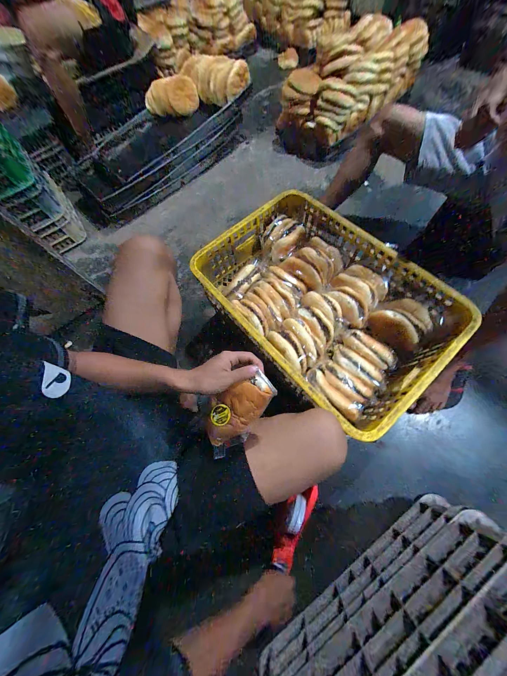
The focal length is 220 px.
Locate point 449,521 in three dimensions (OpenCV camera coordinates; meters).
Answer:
(0.444, 0.415, 0.498)

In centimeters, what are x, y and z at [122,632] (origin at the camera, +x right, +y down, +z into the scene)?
(-13.1, 29.3, 21.9)

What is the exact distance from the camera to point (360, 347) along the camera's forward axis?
572mm

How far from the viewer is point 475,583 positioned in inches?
14.46

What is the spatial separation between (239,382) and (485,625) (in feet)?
1.666

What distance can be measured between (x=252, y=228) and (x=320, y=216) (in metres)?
0.214

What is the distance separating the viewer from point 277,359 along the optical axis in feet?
1.680

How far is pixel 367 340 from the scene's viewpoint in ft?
1.875

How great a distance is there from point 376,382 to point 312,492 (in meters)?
0.327

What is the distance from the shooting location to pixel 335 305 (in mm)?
620

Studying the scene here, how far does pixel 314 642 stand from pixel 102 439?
0.626 metres

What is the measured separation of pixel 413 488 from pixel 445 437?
19.5cm

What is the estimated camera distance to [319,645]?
45.2 centimetres

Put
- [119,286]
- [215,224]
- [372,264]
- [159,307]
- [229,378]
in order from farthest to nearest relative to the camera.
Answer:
[215,224], [372,264], [159,307], [119,286], [229,378]

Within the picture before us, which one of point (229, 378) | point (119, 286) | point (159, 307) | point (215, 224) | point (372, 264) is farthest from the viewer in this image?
point (215, 224)

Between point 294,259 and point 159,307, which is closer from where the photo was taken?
point 159,307

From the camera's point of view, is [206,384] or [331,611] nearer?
[206,384]

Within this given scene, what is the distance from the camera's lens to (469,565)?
1.316 ft

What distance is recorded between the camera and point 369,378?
1.794 feet

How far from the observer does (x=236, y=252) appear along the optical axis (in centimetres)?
73.2

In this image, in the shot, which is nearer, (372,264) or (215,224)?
(372,264)

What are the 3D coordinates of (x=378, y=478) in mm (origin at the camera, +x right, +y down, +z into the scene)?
(375, 424, 662)

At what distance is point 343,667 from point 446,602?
21.7cm
